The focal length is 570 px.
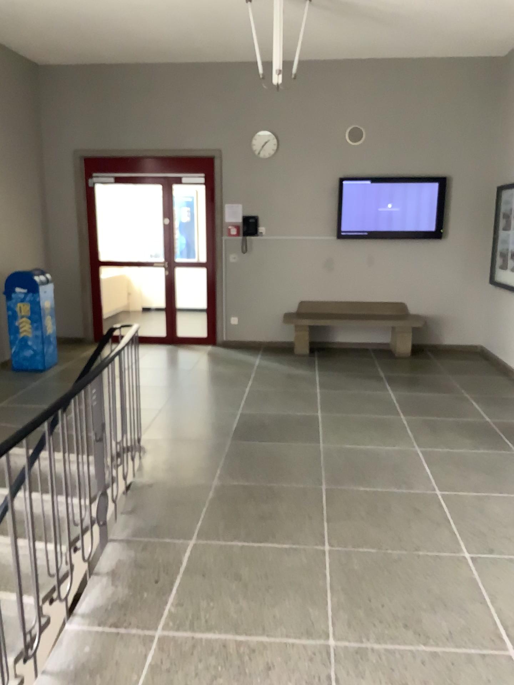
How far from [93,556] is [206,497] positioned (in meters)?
0.82

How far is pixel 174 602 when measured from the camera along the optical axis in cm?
247

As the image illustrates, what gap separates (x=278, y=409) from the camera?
4953 millimetres

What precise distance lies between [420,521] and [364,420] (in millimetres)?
1573

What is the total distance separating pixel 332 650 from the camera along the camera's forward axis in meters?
2.19

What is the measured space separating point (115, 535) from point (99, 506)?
0.23 meters

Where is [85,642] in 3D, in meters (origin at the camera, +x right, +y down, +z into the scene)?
(-0.66, 1.19, 2.22)

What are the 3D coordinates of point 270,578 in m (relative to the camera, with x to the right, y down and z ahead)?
(0.07, 1.12, 2.63)

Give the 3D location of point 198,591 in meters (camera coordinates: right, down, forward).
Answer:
(-0.26, 1.13, 2.54)

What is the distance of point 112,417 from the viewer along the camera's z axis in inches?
132

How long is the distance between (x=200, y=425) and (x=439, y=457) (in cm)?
183

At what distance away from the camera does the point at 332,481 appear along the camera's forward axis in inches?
142

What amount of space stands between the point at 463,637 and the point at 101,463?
5.98 feet

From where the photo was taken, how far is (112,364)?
3.73m

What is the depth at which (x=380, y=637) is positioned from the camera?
7.43ft

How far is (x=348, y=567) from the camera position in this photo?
271 centimetres

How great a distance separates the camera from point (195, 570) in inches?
106
